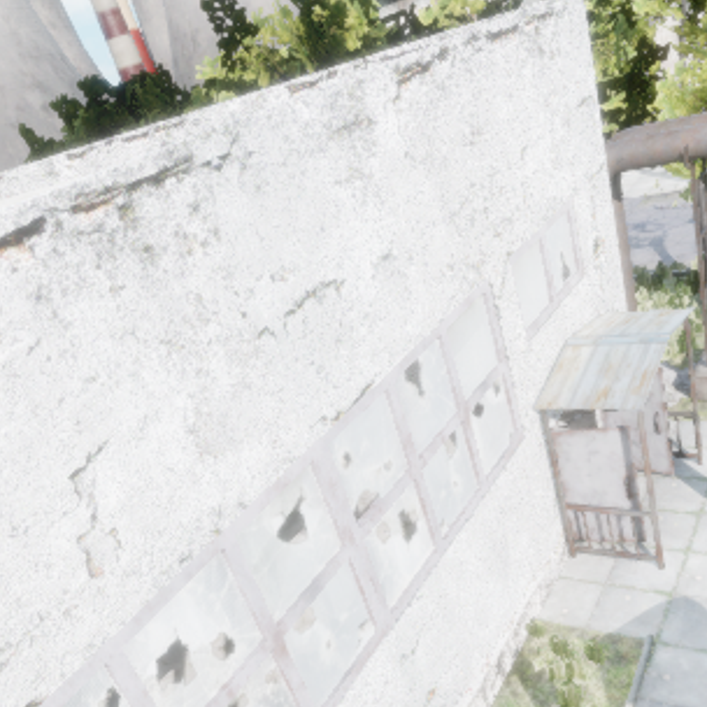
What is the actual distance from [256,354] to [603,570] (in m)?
7.82

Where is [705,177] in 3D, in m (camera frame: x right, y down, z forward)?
(6.82, -3.32, 14.60)

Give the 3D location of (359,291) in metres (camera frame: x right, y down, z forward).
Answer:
(0.07, -0.58, 7.61)

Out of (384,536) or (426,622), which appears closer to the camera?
(426,622)

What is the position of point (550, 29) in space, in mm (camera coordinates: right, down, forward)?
(2940, -4737, 11591)

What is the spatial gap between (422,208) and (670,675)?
22.5ft

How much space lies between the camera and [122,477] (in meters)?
5.29

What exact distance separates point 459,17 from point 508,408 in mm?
12640

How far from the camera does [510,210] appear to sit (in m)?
10.4

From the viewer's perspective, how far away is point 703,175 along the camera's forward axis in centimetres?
1435

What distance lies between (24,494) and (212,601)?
9876 millimetres

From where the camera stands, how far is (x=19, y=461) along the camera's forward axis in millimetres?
4709

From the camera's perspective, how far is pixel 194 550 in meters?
5.76

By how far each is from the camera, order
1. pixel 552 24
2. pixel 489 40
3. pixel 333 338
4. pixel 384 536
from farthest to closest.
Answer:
1. pixel 384 536
2. pixel 552 24
3. pixel 489 40
4. pixel 333 338

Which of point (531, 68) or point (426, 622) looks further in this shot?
point (531, 68)

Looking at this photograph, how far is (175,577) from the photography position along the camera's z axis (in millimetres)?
5652

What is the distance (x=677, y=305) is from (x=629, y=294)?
3.24 m

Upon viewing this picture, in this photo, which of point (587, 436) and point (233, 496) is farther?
point (587, 436)

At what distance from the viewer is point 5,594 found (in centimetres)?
457

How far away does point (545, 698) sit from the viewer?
9.57m

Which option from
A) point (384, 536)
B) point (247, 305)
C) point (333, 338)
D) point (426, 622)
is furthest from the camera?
point (384, 536)

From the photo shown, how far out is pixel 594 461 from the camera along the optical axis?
1142 centimetres

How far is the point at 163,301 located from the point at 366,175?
9.66 ft
